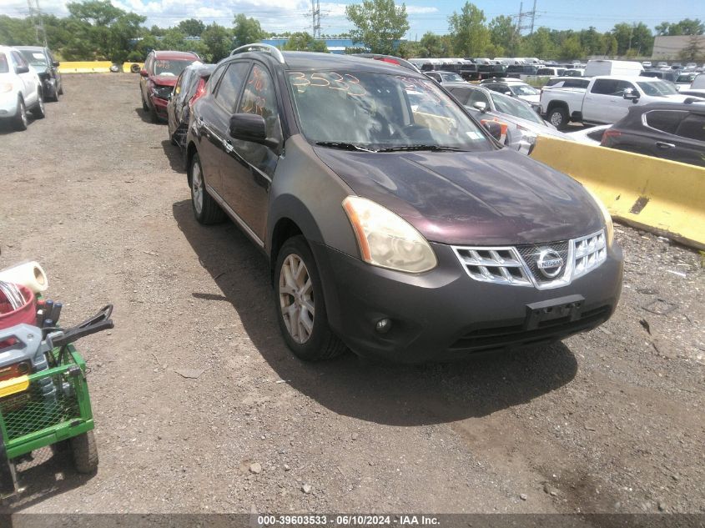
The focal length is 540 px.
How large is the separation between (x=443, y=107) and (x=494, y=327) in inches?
92.3

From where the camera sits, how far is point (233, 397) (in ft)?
10.2

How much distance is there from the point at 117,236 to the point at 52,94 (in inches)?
546

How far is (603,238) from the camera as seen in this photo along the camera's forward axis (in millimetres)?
3211

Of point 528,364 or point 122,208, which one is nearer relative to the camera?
point 528,364

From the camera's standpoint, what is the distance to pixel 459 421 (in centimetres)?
298

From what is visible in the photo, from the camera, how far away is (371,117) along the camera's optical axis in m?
3.93

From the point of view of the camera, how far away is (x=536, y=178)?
3.50m

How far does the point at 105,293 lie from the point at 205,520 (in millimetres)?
2536

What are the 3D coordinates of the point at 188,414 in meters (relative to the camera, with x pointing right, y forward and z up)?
(-0.88, 2.94, -0.82)

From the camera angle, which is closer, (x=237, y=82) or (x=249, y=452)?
(x=249, y=452)

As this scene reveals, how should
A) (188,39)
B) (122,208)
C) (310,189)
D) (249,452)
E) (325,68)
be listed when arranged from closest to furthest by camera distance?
(249,452) → (310,189) → (325,68) → (122,208) → (188,39)

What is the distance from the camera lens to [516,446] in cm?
282

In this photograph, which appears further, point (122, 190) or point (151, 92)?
point (151, 92)

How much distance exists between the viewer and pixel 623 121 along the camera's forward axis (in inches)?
333

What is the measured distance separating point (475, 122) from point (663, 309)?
219cm

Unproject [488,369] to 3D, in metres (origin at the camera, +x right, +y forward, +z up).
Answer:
(0.87, 3.48, -0.67)

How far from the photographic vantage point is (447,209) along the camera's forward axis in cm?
290

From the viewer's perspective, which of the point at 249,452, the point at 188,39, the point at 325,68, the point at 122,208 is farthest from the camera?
the point at 188,39

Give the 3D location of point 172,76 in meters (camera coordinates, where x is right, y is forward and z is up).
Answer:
(-4.57, 13.82, 4.76)

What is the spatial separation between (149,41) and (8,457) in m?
61.6

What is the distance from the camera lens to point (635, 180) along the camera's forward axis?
6.41 m

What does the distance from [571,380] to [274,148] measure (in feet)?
8.04
